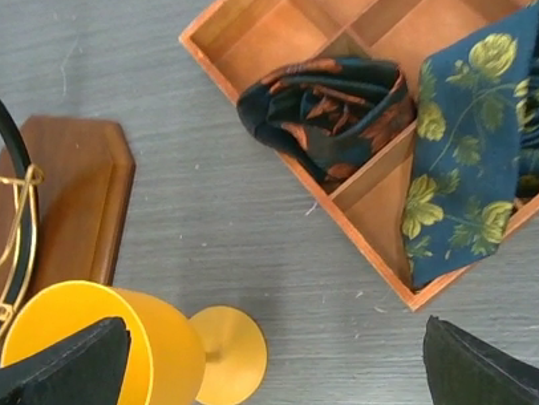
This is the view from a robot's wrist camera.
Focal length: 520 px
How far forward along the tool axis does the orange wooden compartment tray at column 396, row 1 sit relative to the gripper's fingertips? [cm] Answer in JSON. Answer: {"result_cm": 28.9}
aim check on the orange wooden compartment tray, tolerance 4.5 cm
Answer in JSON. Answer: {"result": false}
